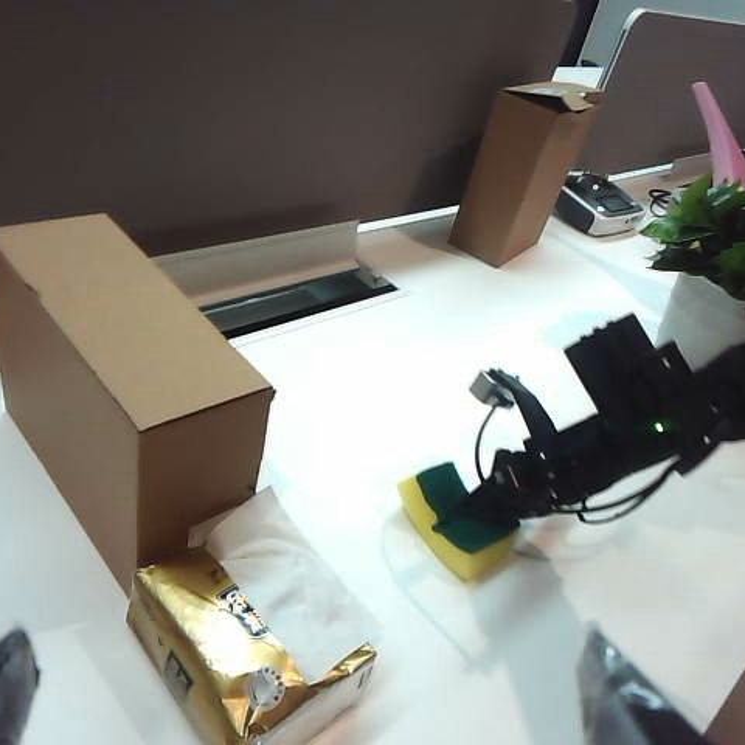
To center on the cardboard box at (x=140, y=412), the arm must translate left.
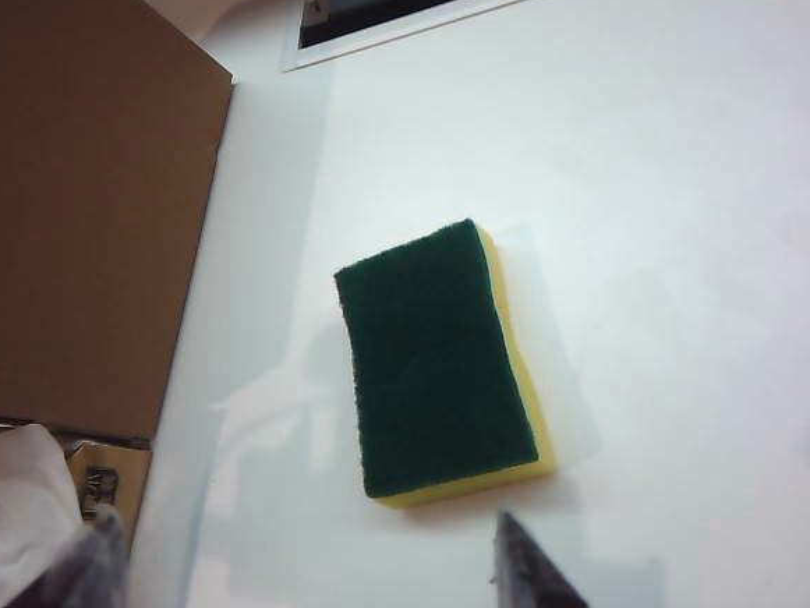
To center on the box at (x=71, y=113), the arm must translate left.
